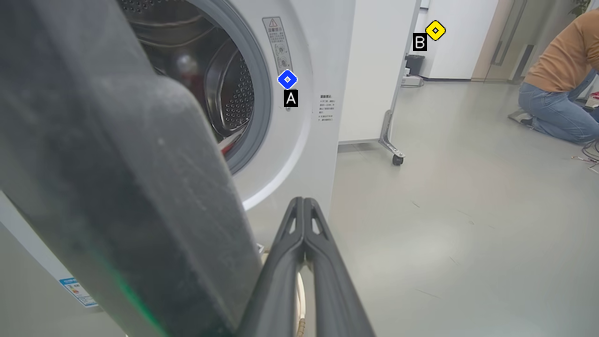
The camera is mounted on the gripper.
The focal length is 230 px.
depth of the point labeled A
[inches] 14.5 inches
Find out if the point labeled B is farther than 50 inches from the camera yes
